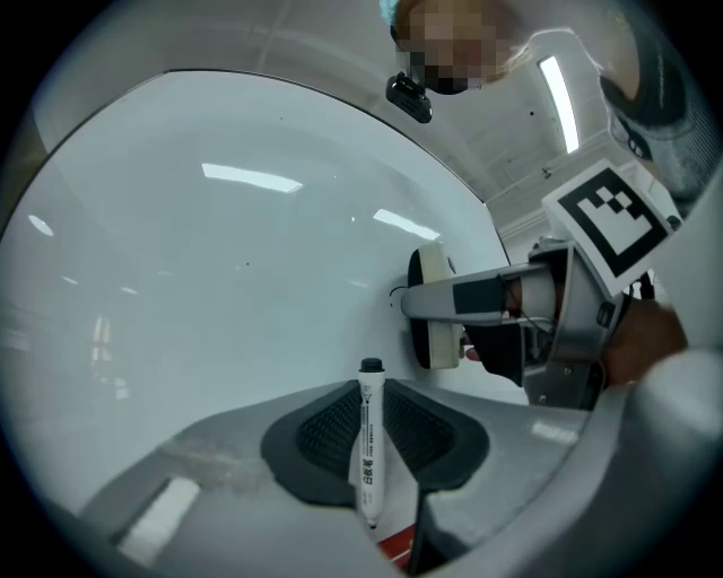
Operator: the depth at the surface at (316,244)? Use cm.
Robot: approximately 14.0 cm
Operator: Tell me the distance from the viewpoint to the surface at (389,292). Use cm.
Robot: approximately 16.5 cm
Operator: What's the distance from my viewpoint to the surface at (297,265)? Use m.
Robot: approximately 0.127 m
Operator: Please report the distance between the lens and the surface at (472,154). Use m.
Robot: approximately 1.253 m
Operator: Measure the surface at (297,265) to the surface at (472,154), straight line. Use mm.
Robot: approximately 2099 mm
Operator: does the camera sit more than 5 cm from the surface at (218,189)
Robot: yes
